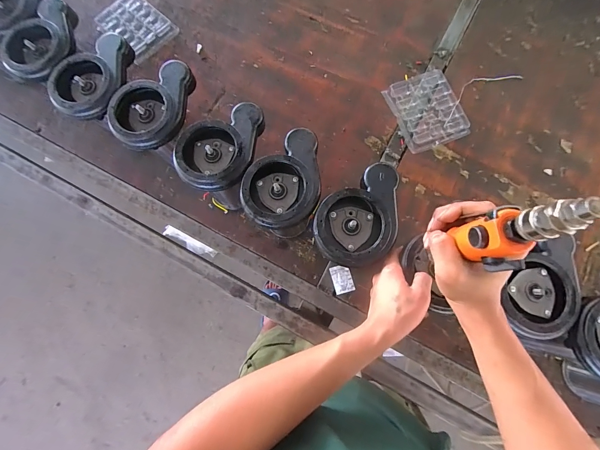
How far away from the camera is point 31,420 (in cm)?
131.4

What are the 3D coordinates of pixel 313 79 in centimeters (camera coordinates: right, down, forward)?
(3.3, -35.6, 69.6)

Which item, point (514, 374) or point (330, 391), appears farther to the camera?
point (330, 391)

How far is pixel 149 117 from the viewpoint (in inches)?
20.04

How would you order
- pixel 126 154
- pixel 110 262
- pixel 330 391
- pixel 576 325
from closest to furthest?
pixel 330 391
pixel 576 325
pixel 126 154
pixel 110 262

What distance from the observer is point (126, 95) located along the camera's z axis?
0.499 meters

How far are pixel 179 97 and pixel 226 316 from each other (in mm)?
1114

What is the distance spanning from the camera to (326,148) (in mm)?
652

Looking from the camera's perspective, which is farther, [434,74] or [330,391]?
[434,74]

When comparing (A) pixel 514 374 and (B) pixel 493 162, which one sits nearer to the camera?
(A) pixel 514 374

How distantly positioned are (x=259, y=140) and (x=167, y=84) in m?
0.215

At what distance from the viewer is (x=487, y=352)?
296 millimetres

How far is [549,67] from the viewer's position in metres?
0.683

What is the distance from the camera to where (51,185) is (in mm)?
645

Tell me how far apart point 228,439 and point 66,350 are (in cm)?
152.9

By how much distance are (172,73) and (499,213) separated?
54.3 cm

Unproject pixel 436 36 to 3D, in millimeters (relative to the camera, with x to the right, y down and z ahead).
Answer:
(345, -476, 712)

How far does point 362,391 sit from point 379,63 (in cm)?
68.4

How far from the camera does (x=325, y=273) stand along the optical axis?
59.7cm

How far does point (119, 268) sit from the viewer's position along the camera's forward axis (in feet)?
4.742

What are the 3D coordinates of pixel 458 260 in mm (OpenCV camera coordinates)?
(149, 33, 272)

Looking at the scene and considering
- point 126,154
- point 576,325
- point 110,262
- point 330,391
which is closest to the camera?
point 330,391

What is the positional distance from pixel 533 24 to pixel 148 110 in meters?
0.932
